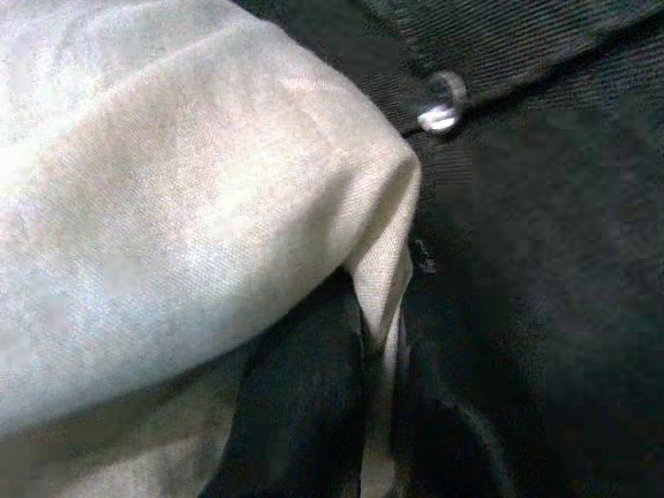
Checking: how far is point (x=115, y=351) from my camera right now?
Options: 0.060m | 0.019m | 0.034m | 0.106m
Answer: 0.060m
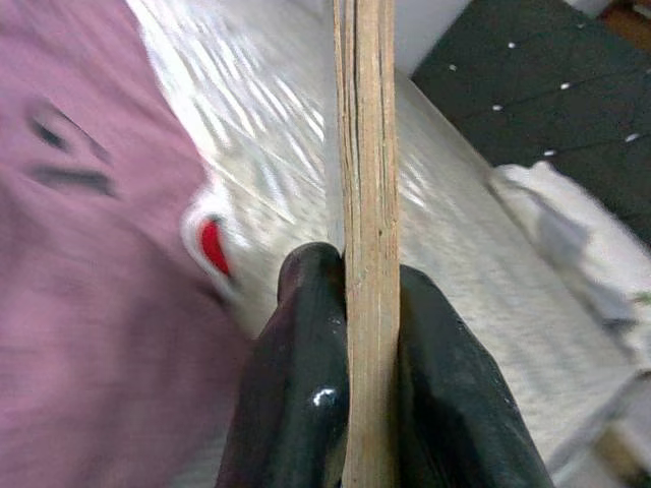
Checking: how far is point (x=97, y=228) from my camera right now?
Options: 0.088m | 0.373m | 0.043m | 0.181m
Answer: 0.181m
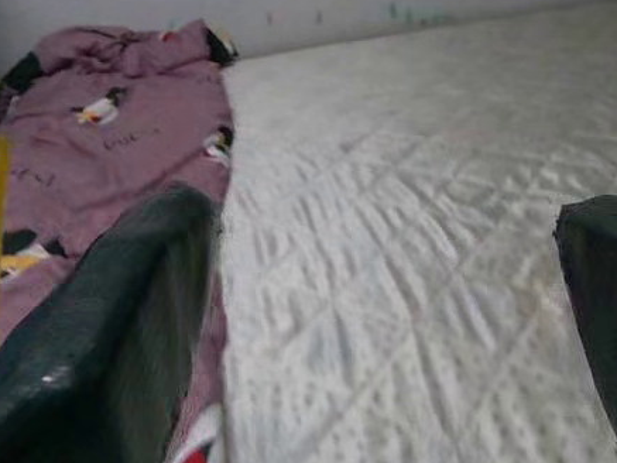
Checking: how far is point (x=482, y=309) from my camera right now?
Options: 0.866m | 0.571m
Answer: 0.571m
